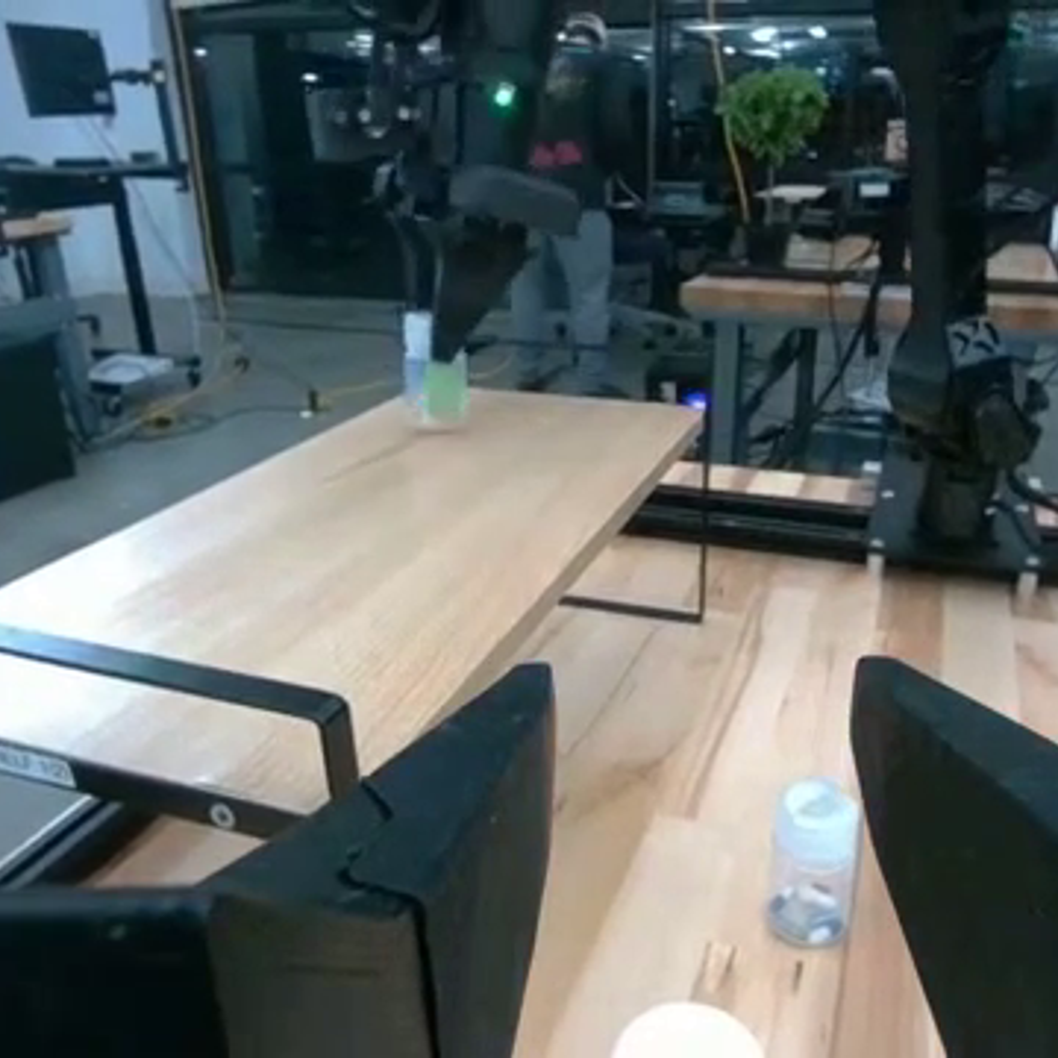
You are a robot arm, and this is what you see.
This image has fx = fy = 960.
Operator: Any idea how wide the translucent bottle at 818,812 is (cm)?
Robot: Looks like 3.1 cm.
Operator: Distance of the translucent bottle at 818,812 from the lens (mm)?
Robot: Somewhere near 370 mm.
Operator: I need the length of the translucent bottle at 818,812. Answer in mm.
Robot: 70 mm, roughly.
